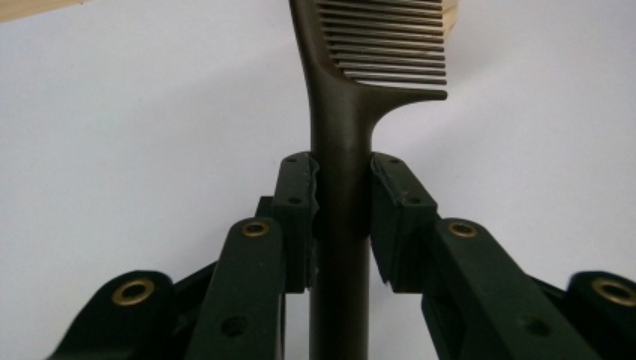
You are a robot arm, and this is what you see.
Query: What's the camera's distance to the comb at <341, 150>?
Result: around 100mm
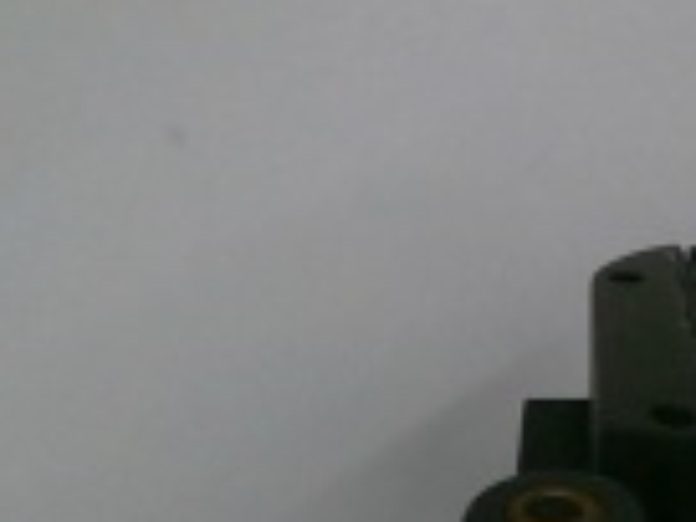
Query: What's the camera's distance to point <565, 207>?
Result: around 142mm
